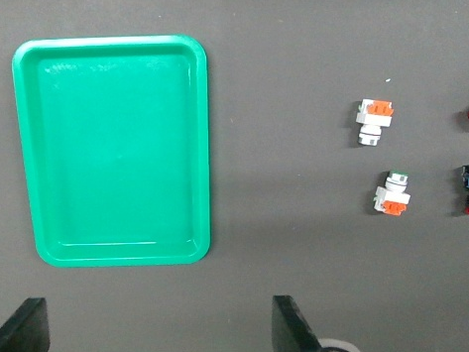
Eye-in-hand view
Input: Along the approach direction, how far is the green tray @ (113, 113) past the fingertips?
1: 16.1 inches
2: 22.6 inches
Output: 1: 16.1 inches
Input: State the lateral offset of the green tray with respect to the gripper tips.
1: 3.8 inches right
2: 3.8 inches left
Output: 2: 3.8 inches left
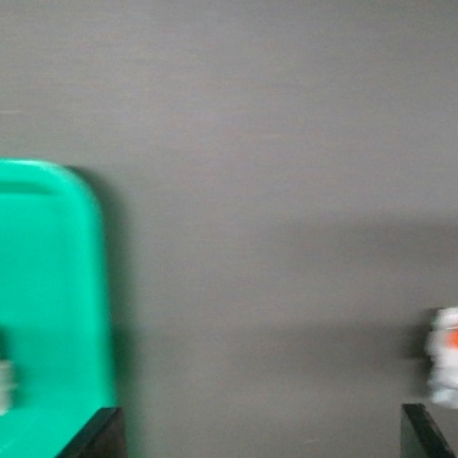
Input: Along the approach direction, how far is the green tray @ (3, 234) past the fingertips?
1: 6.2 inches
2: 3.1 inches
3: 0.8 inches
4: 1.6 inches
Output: 1: 6.2 inches
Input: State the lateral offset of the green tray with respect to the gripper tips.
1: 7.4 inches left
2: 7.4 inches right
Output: 1: 7.4 inches left
